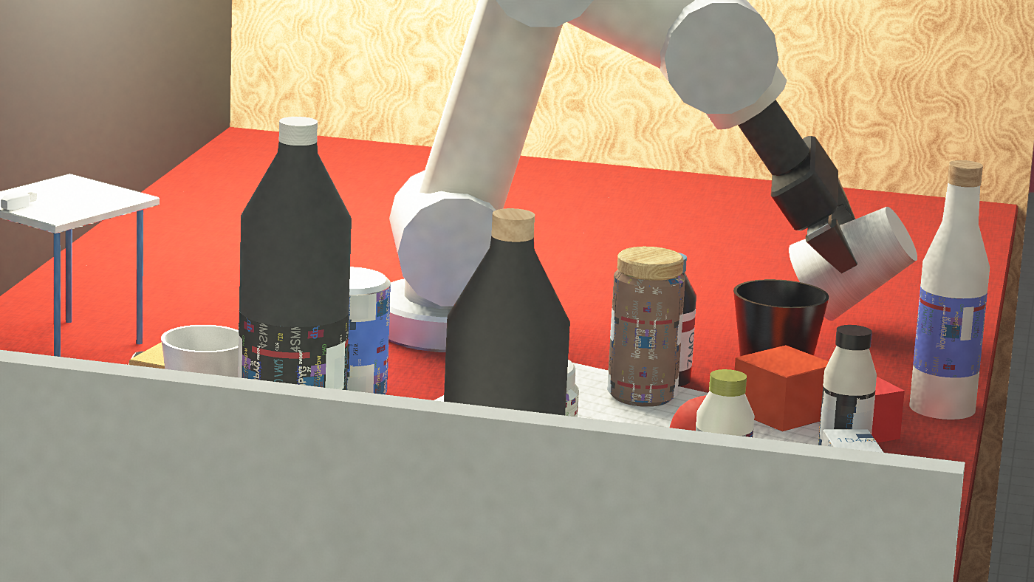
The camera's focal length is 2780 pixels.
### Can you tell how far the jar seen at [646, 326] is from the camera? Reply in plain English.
2.48 m or so.

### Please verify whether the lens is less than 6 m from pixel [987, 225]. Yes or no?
Yes.

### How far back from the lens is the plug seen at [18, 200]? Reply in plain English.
2.51 m, roughly.

